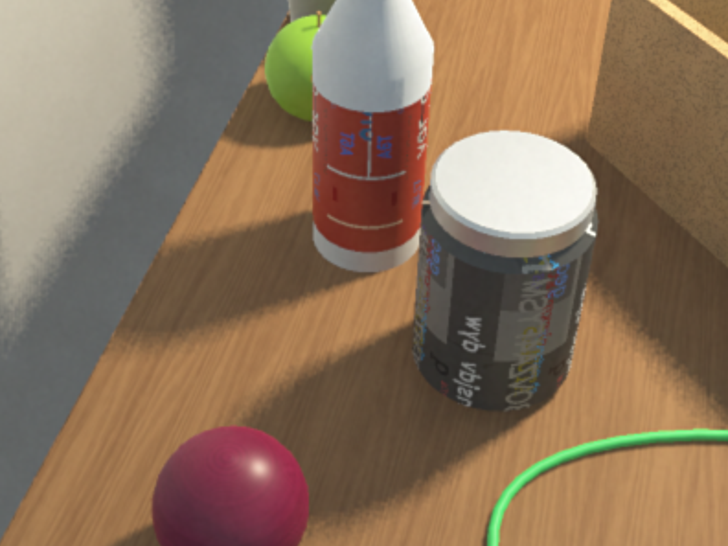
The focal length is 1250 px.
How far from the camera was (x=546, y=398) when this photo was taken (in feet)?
2.045

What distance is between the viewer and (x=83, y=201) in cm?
120.2

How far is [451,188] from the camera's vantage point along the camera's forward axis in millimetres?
561

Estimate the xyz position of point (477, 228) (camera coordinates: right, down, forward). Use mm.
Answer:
(49, -19, 544)

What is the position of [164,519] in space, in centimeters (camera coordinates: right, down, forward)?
(-8.1, 10.0, 52.0)

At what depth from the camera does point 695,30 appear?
0.656 m

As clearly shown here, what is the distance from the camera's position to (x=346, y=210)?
0.663 m

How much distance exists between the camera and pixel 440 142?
30.51 inches

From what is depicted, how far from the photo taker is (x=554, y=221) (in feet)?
1.793

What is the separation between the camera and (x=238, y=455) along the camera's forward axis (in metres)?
0.520

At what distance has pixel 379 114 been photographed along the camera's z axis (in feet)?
2.019
